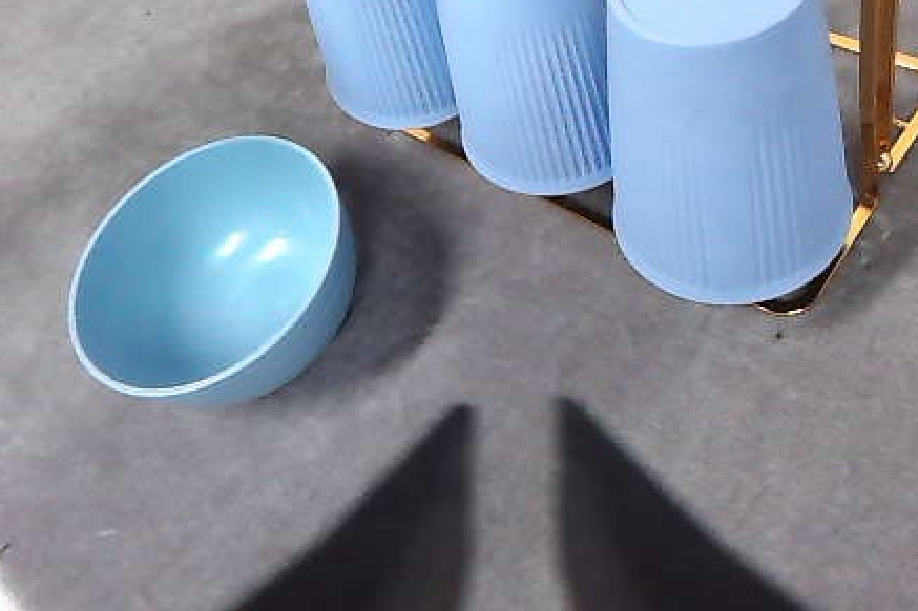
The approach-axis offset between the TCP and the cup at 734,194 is 16 centimeters.
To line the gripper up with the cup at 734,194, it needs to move 7 centimeters to the right.
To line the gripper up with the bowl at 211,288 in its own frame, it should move 14 centimeters to the left and 12 centimeters down.
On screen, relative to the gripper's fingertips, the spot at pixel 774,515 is lower.
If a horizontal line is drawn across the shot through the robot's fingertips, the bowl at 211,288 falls above it.
